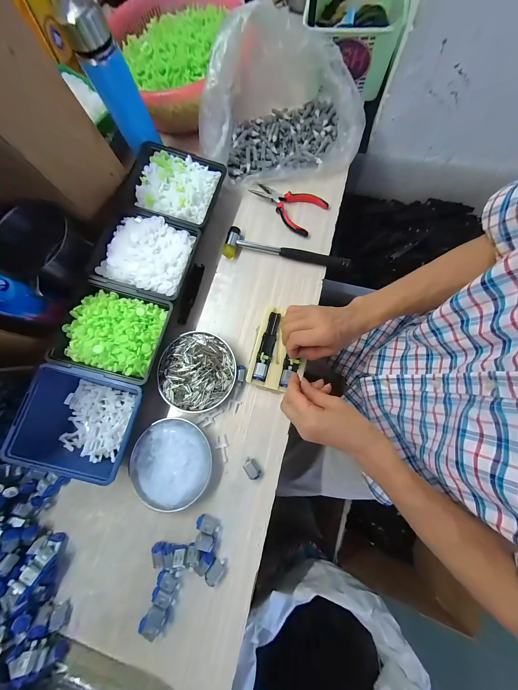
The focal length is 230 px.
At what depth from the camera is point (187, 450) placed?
1.202ft

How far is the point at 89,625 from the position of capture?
0.338 m

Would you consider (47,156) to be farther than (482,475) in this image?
Yes

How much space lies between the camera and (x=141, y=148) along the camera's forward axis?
1.436ft

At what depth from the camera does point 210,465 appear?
36.6cm

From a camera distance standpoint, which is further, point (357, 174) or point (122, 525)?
point (357, 174)

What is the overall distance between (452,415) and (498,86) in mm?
627

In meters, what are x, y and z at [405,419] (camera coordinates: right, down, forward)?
(0.221, 0.113, 0.348)

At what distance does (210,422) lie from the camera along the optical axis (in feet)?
1.272

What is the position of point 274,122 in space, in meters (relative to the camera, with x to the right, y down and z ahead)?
(0.035, -0.495, 0.513)

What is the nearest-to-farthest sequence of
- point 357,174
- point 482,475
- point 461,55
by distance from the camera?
point 482,475 < point 461,55 < point 357,174

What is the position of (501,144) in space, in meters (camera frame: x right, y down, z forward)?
(0.530, -0.437, 0.504)

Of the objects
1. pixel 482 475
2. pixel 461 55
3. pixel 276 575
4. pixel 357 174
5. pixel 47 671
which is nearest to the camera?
pixel 482 475

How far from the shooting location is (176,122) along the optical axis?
0.498 metres

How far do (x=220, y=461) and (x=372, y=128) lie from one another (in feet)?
2.501

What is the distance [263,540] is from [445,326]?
0.392 meters

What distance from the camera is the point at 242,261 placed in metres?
0.455

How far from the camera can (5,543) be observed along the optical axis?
34.9 centimetres

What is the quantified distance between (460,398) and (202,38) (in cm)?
78.4

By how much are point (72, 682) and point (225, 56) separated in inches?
37.43

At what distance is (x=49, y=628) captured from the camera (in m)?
0.330

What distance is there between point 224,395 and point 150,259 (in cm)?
26.3
